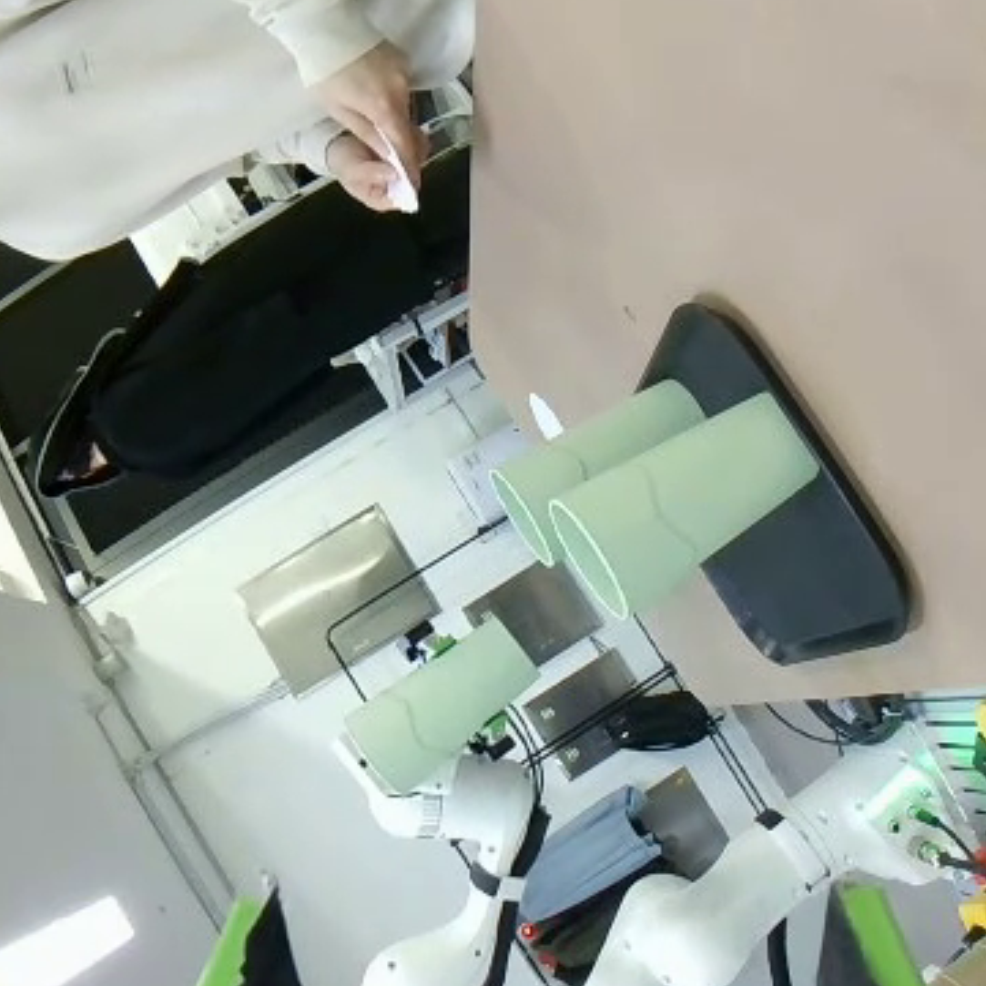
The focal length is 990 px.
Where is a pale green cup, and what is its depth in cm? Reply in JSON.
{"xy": [645, 523], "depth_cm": 56.7}
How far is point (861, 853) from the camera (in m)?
1.079
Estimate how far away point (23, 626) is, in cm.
365.2
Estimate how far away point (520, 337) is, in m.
1.080
